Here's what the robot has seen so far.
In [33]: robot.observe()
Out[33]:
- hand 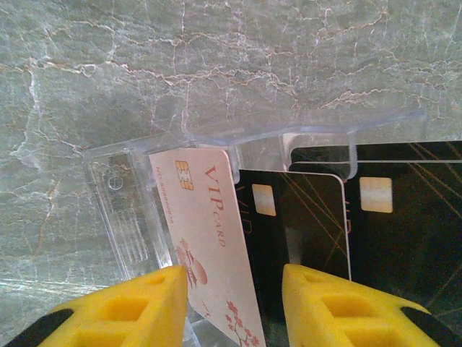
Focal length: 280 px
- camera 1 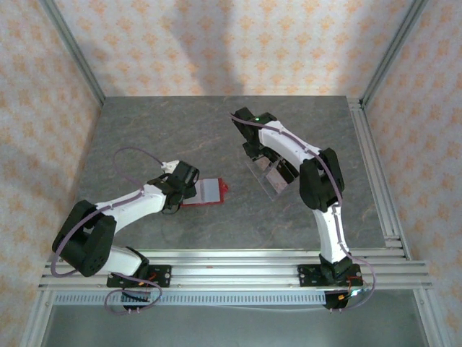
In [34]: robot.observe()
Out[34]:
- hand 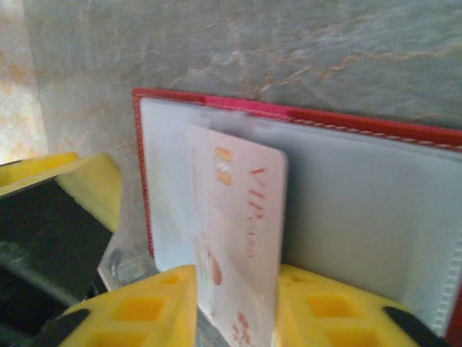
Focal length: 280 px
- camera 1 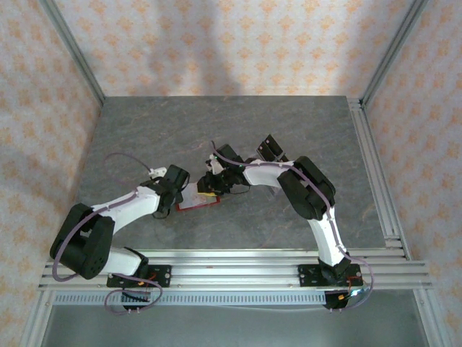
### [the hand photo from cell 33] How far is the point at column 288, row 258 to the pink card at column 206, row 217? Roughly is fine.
Roughly 3 centimetres.

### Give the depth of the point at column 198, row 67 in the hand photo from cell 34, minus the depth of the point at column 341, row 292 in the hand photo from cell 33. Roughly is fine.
4 centimetres.

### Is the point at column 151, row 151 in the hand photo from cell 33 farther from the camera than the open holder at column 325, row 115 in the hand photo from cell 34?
Yep.

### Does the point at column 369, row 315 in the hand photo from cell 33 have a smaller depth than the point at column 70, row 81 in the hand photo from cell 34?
Yep.

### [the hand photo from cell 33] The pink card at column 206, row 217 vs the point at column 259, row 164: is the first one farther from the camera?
Nope.

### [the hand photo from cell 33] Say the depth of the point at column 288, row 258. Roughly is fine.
Roughly 9 centimetres.

